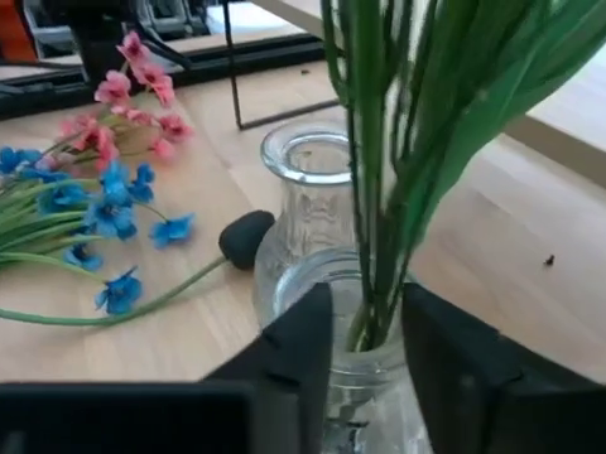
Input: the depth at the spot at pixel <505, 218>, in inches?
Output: I'd estimate 13 in.
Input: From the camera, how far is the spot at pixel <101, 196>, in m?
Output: About 0.31 m.
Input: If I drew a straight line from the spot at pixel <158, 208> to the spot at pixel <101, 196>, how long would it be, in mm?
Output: About 52 mm, straight-line.
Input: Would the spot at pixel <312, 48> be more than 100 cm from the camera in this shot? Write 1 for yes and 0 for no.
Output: 0
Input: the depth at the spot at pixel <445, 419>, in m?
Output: The spot at pixel <445, 419> sits about 0.07 m away.
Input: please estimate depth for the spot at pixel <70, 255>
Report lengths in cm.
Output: I'd say 30 cm.
